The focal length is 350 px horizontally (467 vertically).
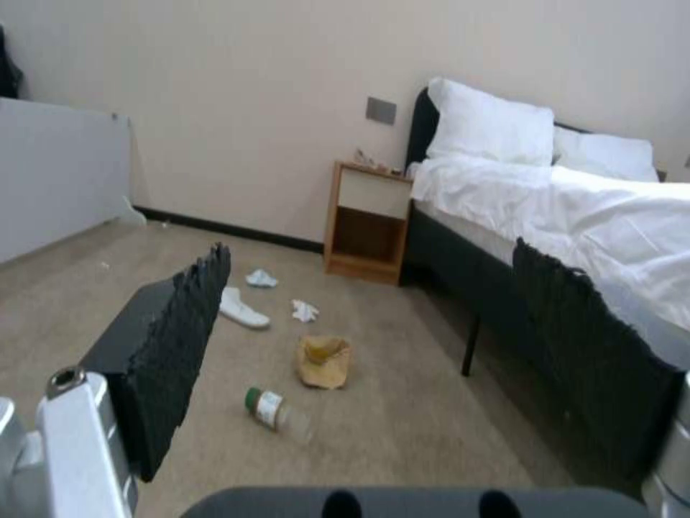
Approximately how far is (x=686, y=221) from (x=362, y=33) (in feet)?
5.648

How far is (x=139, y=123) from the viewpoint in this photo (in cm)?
189.2

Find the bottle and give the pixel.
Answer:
(277, 412)

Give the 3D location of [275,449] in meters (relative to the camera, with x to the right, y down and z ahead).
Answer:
(-0.154, 0.313, 0.761)

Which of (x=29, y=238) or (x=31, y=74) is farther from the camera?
(x=31, y=74)

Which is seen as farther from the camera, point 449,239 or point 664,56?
point 664,56

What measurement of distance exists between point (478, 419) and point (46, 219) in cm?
161.4

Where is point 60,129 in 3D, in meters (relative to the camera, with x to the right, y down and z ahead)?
(-1.106, -0.373, 1.342)

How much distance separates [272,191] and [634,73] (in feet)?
7.617

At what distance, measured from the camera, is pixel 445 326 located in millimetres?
1531

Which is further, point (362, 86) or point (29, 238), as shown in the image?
point (362, 86)

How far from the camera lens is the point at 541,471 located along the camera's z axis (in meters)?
0.878

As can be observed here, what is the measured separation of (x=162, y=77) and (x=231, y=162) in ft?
1.556

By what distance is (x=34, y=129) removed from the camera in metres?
1.215

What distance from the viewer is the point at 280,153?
2023 millimetres

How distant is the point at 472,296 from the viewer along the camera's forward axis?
1220mm

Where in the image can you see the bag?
(325, 362)

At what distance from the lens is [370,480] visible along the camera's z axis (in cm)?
74.9

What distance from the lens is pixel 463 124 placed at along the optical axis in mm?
1879
